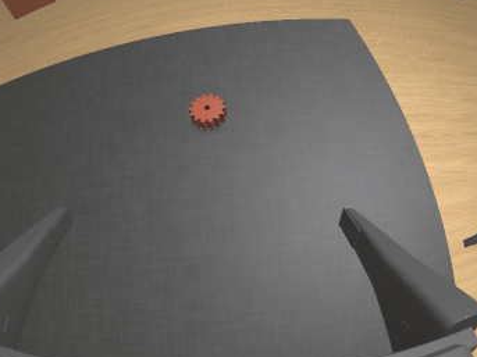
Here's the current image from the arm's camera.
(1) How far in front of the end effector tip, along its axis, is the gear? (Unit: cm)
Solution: ~21.3 centimeters
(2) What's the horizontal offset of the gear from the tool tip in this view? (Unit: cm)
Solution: 0.2 centimeters to the right
